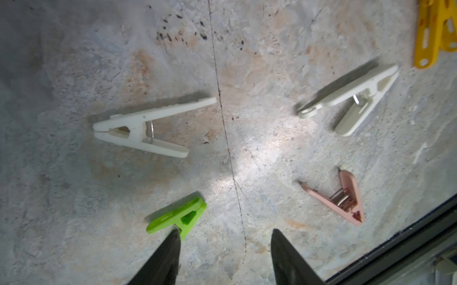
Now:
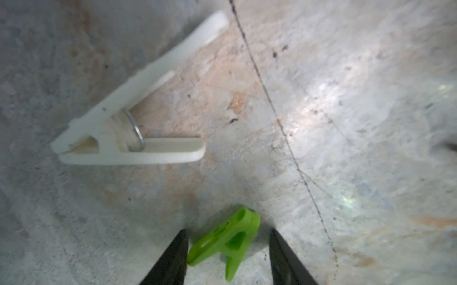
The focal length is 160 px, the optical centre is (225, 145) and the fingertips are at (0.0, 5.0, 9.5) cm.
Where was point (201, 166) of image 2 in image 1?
[179, 164]
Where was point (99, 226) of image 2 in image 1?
[79, 194]
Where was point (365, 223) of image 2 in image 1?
[263, 220]
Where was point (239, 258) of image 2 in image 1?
[186, 231]
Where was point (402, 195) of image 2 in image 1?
[281, 205]
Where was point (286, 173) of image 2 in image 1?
[227, 179]
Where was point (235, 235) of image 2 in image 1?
[189, 213]
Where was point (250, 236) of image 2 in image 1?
[198, 214]
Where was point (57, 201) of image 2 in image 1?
[52, 165]
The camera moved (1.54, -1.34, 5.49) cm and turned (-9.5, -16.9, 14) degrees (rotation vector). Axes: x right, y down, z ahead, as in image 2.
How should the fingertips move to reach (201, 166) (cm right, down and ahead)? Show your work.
In image 1: (179, 164)
Lens distortion: small
Without the rotation = (179, 164) rotated by (9.5, 16.9, -14) degrees = (230, 142)
Parallax in x = 230 - 201 = 29 px
Pixels from centre = 230 - 225 = 5 px
Depth = (focal length * move right - pixels from centre * move ahead) / parallax = (160 * 1.54 - 5 * 5.49) / 29 = (246.4 - 27.45) / 29 = 218.95 / 29 = 7.5 cm
Right of the camera = (x - centre x) * depth / focal length = (201 - 225) * 7.5 / 160 = -1.1 cm
Down from the camera = (y - centre y) * depth / focal length = (166 - 145) * 7.5 / 160 = 1.0 cm
Offset = (right, down, depth) - fingertips = (-1.1, 1.0, 7.5) - (0.0, 5.0, 9.5) = (-1.1, -4.0, -2.0) cm
Between the fingers? no
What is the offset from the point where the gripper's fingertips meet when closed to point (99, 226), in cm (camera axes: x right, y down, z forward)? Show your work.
In image 1: (79, 194)
Lens distortion: small
Without the rotation = (79, 194) rotated by (9.5, 16.9, -14) degrees = (162, 182)
Parallax in x = 162 - 99 = 63 px
Pixels from centre = 162 - 225 = -63 px
Depth = (focal length * move right - pixels from centre * move ahead) / parallax = (160 * 1.54 - (-63) * 5.49) / 63 = (246.4 - (-345.87)) / 63 = 592.27 / 63 = 9.4 cm
Right of the camera ~ -7.4 cm
Down from the camera ~ 4.5 cm
Offset = (right, down, depth) - fingertips = (-7.4, 4.5, 9.4) - (0.0, 5.0, 9.5) = (-7.4, -0.5, -0.1) cm
Between the fingers? no
